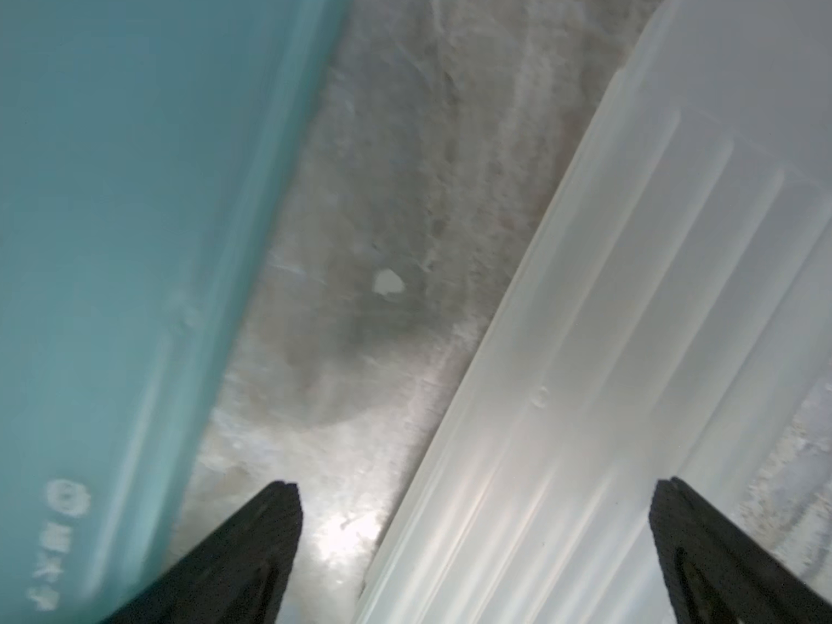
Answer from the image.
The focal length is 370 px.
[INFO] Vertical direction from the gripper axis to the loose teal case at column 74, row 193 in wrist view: up
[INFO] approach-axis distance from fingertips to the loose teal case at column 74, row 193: 1.2 in
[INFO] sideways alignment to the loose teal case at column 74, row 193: left 3.9 in
